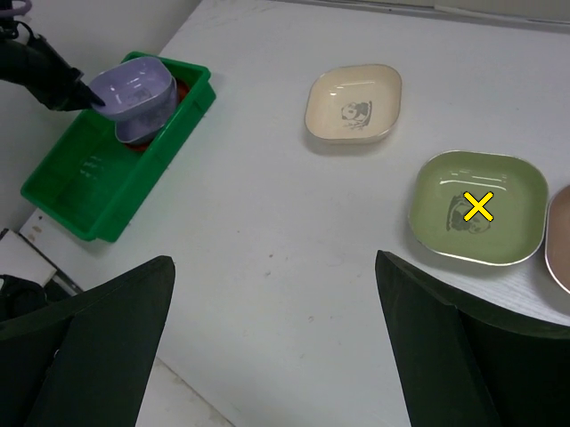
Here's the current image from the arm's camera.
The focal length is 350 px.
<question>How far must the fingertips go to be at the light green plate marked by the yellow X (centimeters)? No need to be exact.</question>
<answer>38</answer>
